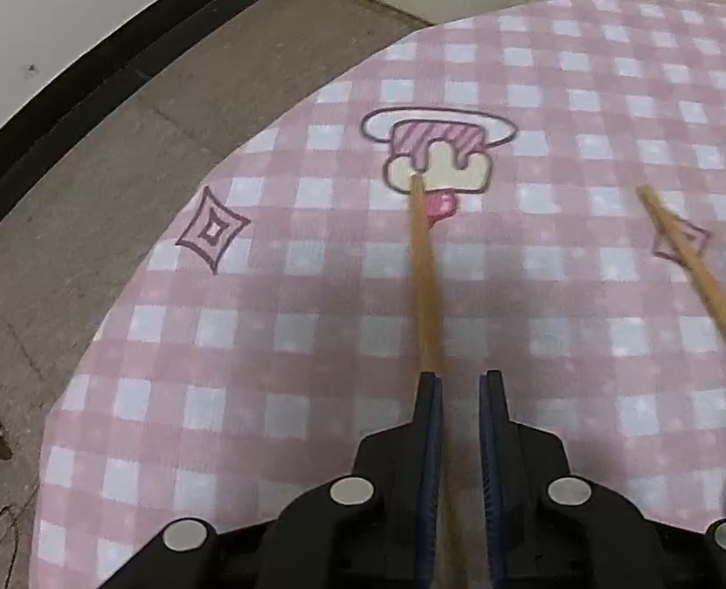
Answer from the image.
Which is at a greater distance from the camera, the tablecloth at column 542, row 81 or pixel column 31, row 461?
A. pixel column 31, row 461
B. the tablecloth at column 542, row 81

A

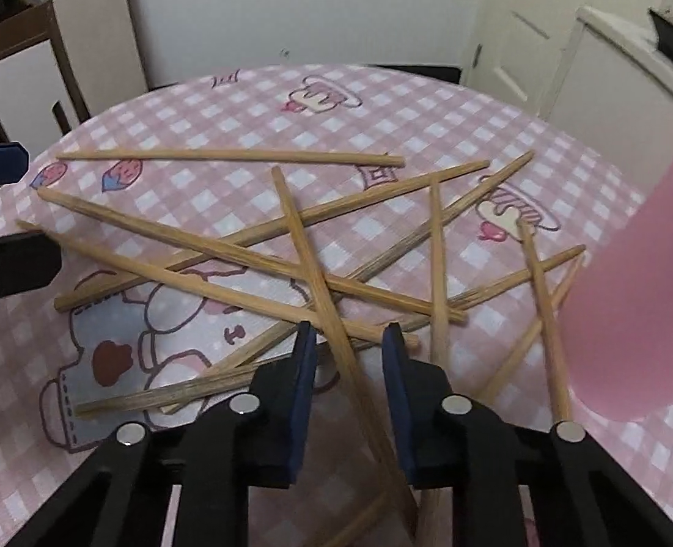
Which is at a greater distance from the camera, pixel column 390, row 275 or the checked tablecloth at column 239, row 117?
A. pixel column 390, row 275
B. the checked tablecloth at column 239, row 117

B

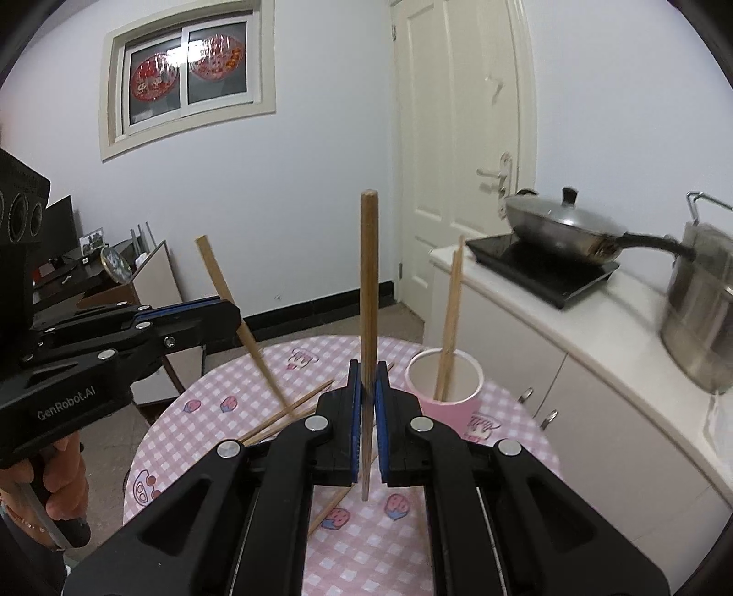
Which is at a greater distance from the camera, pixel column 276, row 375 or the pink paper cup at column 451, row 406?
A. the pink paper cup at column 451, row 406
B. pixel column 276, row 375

B

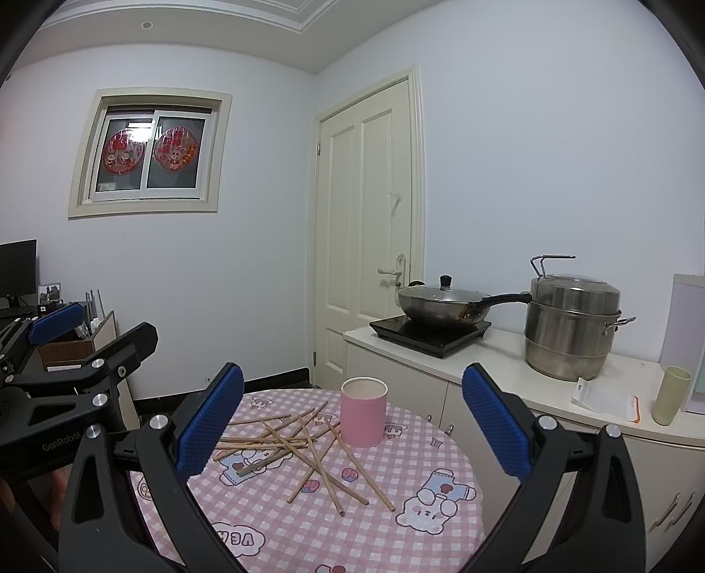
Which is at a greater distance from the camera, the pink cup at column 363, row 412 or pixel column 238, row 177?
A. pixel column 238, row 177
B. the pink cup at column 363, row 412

A

